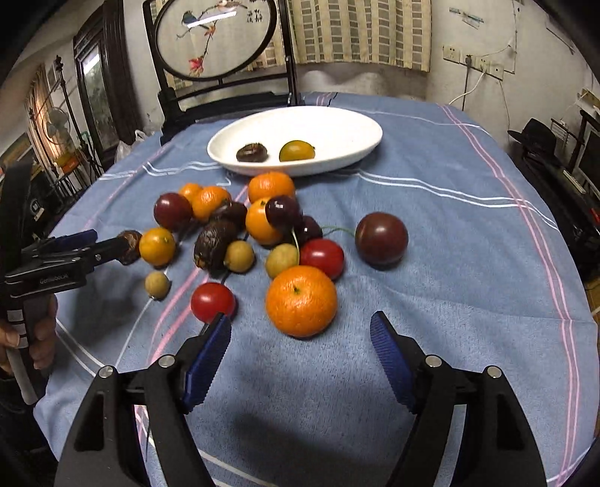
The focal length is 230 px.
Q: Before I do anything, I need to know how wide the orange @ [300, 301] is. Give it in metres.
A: roughly 0.042 metres
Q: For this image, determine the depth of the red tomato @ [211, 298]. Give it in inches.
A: 5.6 inches from the camera.
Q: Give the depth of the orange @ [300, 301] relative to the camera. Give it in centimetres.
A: Somewhere near 12.5 centimetres.
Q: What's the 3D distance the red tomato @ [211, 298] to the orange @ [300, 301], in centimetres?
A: They're about 6.1 centimetres apart.
